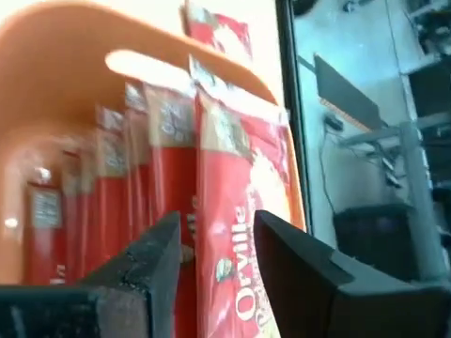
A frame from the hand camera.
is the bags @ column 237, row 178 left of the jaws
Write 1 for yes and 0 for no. 0
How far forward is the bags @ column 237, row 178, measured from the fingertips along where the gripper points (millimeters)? Looking down the gripper's axis, the fingertips are behind the bags @ column 237, row 178 by 32 mm.
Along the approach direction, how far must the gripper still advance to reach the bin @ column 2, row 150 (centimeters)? The remaining forward travel before the fingers are even with the bin @ column 2, row 150 is 8.9 cm.
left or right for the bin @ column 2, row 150 From the hand's current position, the bin @ column 2, row 150 is to the left.
